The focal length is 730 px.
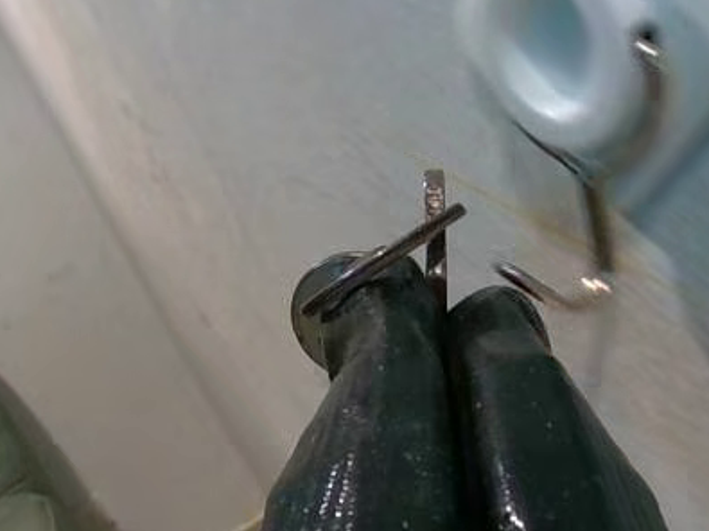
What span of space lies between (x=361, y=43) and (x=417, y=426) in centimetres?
12.8

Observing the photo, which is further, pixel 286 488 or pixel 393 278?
pixel 393 278

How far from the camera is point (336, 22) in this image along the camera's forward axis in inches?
7.12

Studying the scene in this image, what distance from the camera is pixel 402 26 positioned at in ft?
0.505

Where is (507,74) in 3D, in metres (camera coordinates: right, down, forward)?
(0.024, -0.030, 0.113)

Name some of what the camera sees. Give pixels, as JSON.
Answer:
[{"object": "key ring", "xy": [428, 230]}]

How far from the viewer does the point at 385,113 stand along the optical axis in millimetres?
181

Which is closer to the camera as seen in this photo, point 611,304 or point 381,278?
point 381,278

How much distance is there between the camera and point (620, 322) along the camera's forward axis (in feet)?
0.435

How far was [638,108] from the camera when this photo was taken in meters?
0.097

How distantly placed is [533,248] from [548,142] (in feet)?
0.126

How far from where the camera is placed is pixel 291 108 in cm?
23.7

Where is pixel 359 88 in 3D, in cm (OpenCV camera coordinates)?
(0.2, -4.5, 18.7)

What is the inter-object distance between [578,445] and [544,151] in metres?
0.075

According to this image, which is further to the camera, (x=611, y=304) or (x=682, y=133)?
(x=611, y=304)

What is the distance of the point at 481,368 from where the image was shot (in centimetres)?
7.7

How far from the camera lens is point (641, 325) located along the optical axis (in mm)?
128

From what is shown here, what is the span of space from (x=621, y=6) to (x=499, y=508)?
6.5cm
